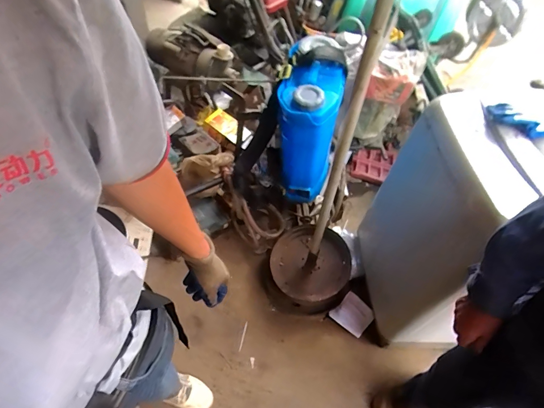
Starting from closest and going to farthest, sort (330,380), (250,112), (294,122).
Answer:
1. (294,122)
2. (330,380)
3. (250,112)

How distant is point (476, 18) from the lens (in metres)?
1.690

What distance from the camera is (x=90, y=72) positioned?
21.4cm

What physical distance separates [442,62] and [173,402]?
215.9cm

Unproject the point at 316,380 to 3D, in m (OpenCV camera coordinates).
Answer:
(0.165, 0.662, 1.240)

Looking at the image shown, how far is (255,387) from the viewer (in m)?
1.205

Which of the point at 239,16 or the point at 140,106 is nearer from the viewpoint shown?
the point at 140,106

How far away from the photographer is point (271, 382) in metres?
1.226

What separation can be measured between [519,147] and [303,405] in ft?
3.470

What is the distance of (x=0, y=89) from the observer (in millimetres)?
181

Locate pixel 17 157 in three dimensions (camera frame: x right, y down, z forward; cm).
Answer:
(-14.8, -2.7, 20.0)

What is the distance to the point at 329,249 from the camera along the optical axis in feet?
4.526

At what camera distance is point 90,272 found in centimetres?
33.2

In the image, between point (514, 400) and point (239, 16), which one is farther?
point (239, 16)

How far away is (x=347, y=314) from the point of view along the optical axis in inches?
53.21

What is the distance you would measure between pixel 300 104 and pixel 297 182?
0.381 m

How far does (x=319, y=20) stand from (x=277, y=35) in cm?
76.8

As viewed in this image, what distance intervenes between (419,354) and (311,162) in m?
0.844

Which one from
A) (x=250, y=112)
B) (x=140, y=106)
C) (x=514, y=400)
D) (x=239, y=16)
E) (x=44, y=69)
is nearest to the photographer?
(x=44, y=69)

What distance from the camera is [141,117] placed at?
12.33 inches

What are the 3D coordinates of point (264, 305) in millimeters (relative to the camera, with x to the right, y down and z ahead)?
(-29, 421, 1394)

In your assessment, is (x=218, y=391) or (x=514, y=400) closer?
(x=514, y=400)

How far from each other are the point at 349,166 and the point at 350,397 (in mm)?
1139
